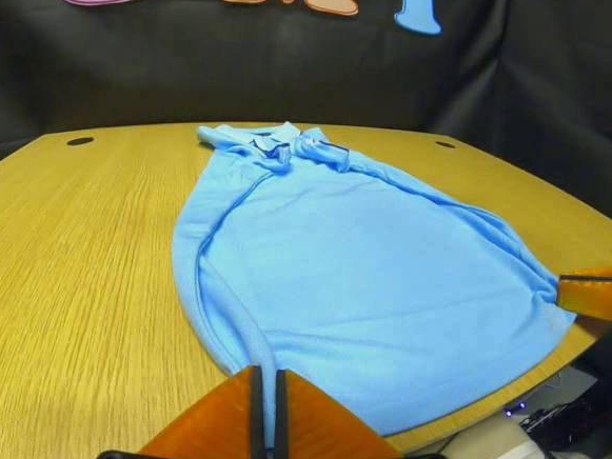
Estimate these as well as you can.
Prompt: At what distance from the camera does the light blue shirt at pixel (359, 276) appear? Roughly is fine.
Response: around 0.25 metres

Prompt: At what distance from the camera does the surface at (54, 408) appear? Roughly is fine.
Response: around 0.11 metres

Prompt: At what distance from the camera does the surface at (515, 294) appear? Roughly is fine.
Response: around 0.24 metres

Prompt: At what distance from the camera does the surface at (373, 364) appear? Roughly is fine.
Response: around 0.17 metres

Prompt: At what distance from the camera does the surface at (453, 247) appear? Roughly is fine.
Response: around 0.30 metres

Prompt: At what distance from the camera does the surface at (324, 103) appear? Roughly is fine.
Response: around 0.77 metres

